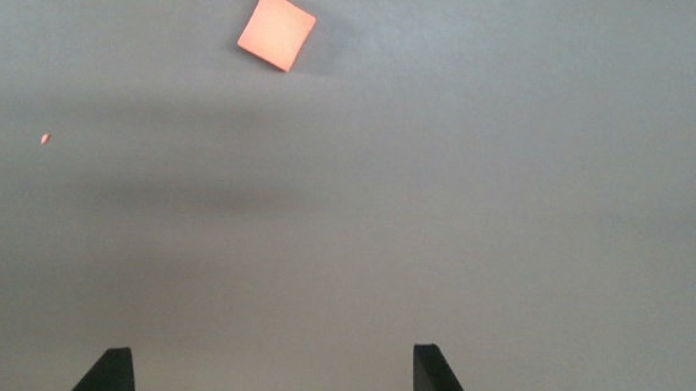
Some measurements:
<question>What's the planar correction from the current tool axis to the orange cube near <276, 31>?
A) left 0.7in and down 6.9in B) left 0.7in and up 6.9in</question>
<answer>B)</answer>
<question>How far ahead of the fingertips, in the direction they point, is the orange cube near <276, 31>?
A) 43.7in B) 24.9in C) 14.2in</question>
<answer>C)</answer>
